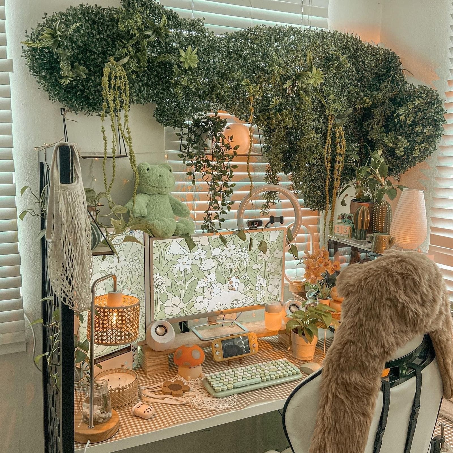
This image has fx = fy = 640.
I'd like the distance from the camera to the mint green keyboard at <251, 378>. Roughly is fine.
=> 2.1 meters
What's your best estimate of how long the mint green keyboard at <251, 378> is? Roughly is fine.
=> 0.3 meters
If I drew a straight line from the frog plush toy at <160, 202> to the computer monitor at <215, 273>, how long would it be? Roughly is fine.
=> 0.3 meters
